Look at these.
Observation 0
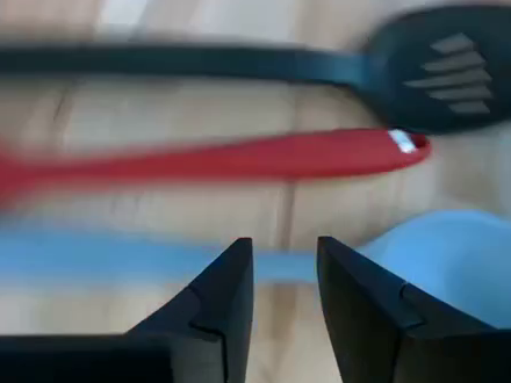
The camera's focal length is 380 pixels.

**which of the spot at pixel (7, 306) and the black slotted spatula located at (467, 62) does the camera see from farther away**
The black slotted spatula located at (467, 62)

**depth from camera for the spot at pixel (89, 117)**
~16.6 cm

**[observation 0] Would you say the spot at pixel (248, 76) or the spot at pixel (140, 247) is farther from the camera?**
The spot at pixel (248, 76)

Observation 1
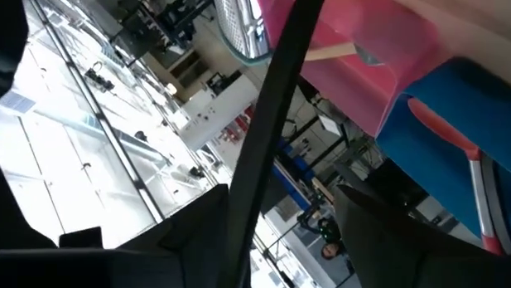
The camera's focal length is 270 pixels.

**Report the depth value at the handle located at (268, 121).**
~11.2 cm

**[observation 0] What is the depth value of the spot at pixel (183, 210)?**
~16.4 cm

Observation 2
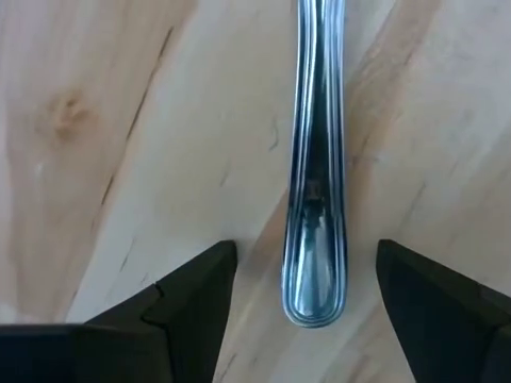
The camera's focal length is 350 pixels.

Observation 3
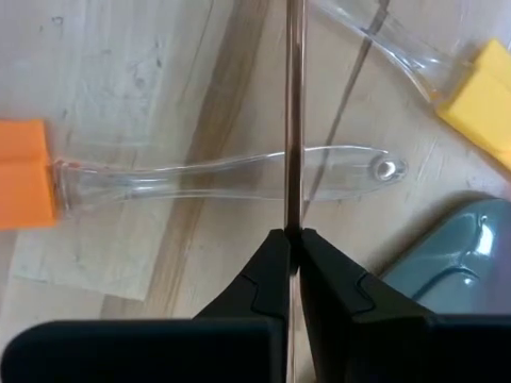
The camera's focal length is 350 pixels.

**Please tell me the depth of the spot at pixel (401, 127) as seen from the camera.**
~12.0 cm

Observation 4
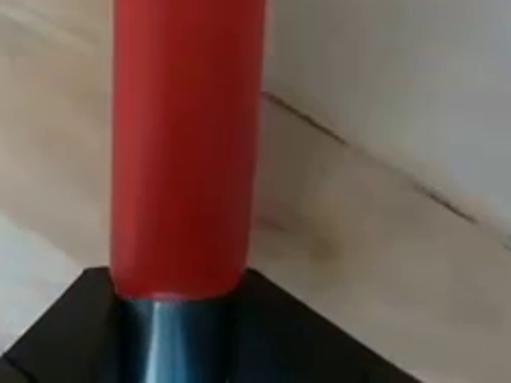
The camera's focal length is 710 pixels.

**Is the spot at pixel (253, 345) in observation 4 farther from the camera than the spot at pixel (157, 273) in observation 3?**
No

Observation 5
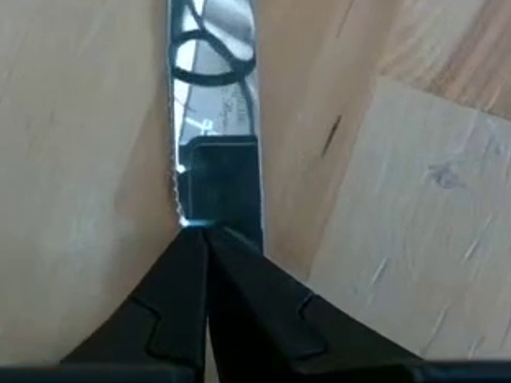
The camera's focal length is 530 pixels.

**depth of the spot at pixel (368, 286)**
~11.5 cm

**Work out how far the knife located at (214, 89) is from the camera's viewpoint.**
~11.1 cm

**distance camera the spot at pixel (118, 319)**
~6.7 cm

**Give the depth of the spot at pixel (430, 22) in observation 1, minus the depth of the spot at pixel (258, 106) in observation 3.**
15.7 cm

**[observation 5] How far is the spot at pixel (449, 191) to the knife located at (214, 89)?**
~5.2 cm

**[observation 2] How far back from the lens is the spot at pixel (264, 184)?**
~9.5 cm

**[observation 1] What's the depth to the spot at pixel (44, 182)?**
~282.4 cm

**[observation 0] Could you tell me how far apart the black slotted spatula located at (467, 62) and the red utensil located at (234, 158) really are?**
~13.6 cm

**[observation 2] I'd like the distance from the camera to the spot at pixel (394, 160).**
~8.9 cm

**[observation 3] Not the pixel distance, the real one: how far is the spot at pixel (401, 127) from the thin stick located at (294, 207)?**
~4.7 cm

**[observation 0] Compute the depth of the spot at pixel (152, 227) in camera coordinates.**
~16.0 cm

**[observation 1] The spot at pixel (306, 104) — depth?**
~389.1 cm

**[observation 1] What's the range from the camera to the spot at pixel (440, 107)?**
~25.2 cm

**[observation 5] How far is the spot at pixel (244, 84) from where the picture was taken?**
~11.2 cm

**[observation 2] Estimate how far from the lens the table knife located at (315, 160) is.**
~9.1 cm

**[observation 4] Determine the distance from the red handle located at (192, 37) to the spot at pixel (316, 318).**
~3.8 cm

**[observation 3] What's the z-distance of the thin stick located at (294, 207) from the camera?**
~11.6 cm

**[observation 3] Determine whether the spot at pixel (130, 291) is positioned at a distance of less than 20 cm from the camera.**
Yes

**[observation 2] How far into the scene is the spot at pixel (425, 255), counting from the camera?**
~9.5 cm

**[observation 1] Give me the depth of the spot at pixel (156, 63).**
~541.3 cm

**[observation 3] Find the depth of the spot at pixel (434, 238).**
~13.0 cm

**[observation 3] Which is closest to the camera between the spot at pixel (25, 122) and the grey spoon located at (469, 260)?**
The spot at pixel (25, 122)

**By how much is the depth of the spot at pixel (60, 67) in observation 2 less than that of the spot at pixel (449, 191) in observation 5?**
2.2 cm

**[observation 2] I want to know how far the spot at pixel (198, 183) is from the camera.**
~9.6 cm

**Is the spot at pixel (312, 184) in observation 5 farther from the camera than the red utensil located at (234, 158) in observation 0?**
No

